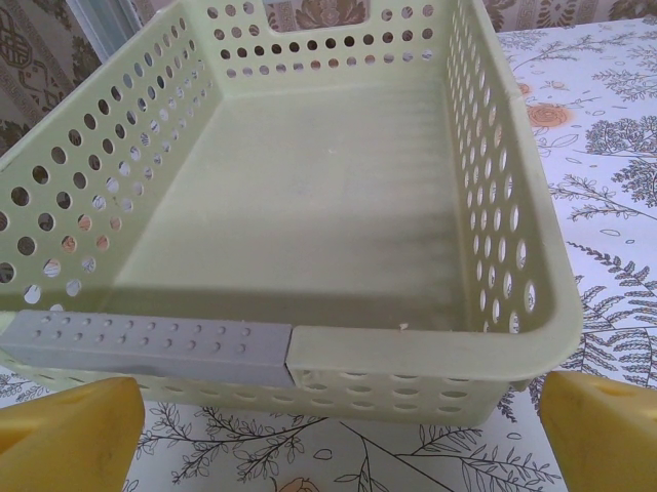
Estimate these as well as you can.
Prompt: In which direction and by how much should the end effector translate sideways to align with the basket located at (x=261, y=219) (m)? Tell me briefly.
Response: 0.045m to the left or so.

Prompt: find the forward offset of the basket located at (x=261, y=219) from the fingertips along the approach axis
Report lengths in m. Tell me briefly.
Response: Approx. 0.157m.

